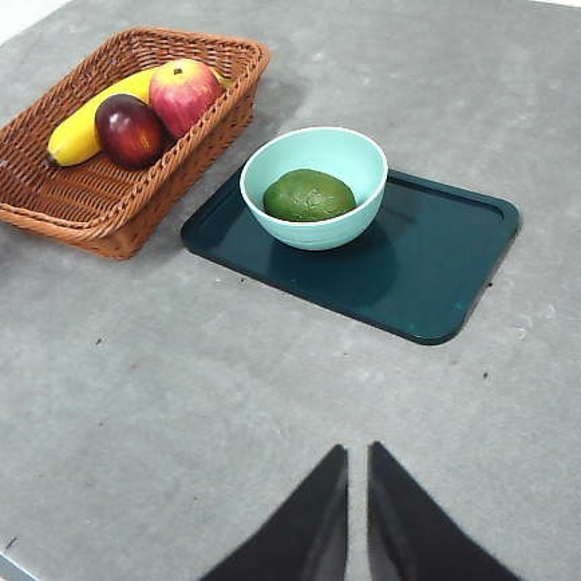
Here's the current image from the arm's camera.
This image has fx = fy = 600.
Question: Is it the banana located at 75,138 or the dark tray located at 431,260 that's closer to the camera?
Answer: Pretty sure it's the dark tray.

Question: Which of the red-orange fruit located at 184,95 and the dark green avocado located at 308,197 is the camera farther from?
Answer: I think the red-orange fruit.

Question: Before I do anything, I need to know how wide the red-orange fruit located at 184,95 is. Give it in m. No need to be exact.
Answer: Approximately 0.07 meters.

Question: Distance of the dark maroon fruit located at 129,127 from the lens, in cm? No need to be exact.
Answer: 56 centimeters.

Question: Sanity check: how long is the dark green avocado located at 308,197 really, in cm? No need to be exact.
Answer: Around 8 centimeters, longest side.

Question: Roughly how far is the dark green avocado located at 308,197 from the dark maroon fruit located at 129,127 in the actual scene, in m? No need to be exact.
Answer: My estimate is 0.20 meters.

